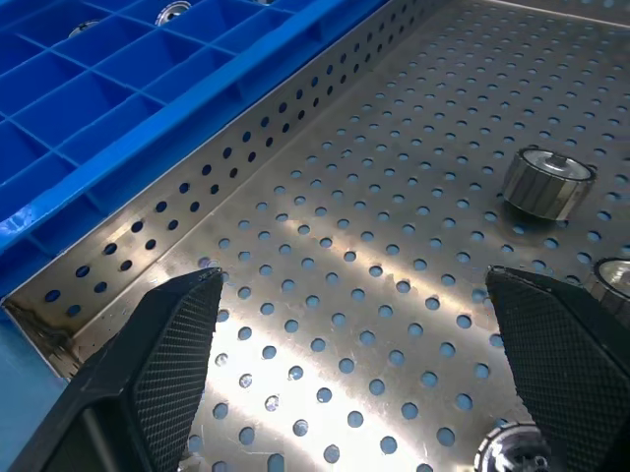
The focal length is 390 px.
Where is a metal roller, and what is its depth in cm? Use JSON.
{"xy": [545, 184], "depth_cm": 19.0}
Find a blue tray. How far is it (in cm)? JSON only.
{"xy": [91, 93], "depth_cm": 26.5}
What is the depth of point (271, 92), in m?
0.228
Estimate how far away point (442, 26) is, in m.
0.335
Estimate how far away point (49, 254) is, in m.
0.174
